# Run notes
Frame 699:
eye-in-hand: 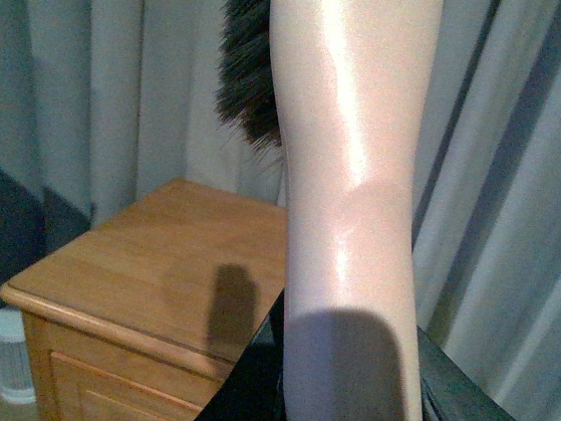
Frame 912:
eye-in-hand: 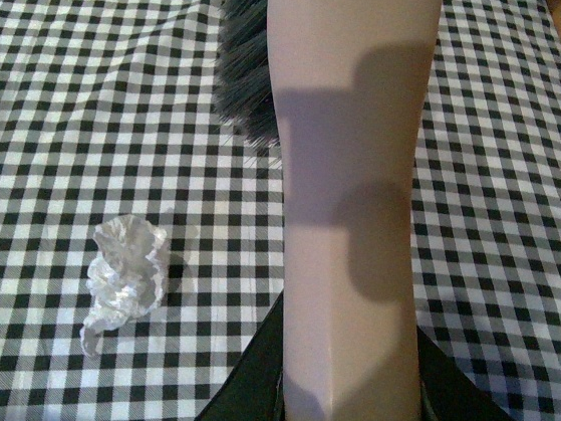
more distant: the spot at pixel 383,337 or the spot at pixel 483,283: spot at pixel 483,283
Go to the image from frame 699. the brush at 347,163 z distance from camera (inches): 2.8
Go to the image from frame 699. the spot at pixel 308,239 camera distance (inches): 2.8
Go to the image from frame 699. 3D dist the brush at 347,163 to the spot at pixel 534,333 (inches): 30.7
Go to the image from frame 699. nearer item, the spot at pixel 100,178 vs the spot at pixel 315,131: spot at pixel 315,131
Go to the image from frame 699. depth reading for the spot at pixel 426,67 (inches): 3.1
